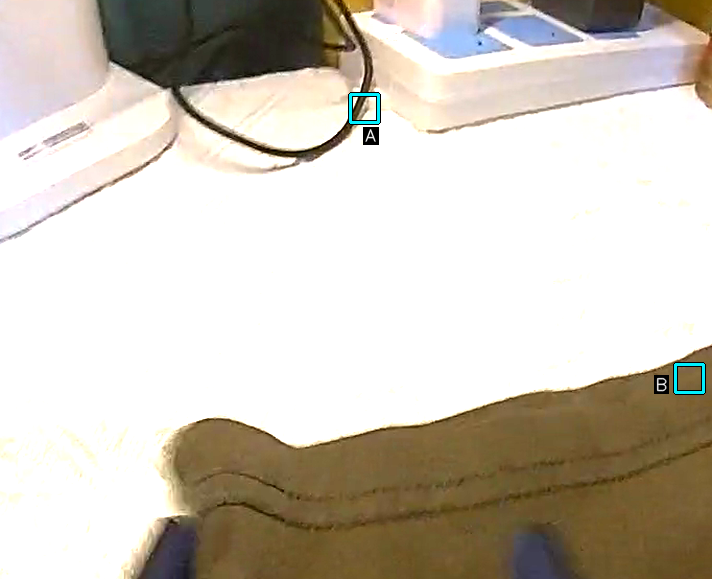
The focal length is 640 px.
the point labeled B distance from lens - 14.4 centimetres
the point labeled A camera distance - 24.3 centimetres
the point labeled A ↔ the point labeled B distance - 15.7 centimetres
